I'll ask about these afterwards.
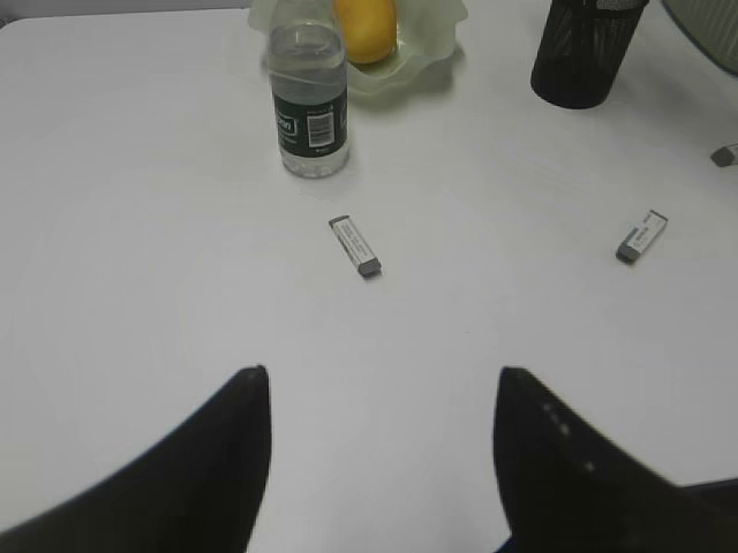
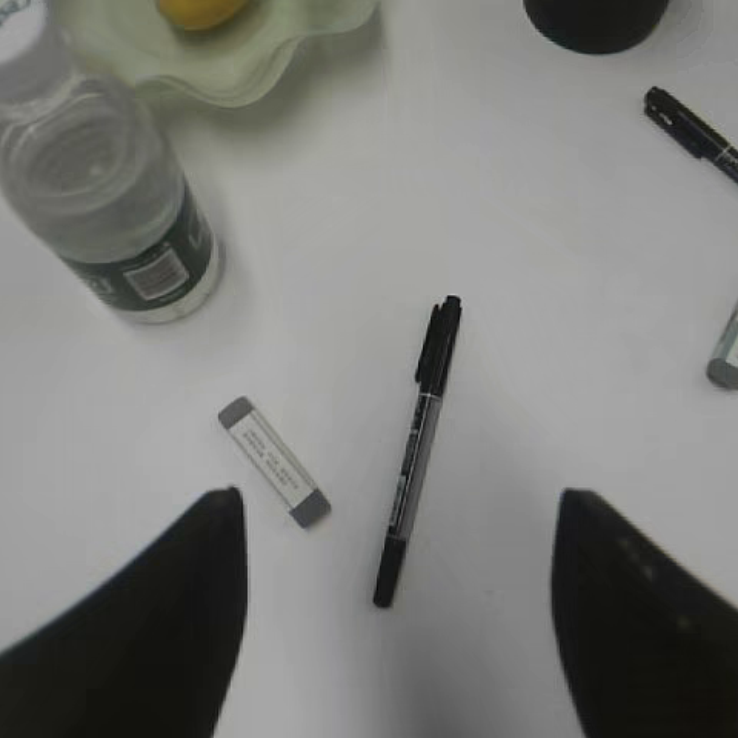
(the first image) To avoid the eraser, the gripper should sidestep left.
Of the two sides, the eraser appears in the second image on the left.
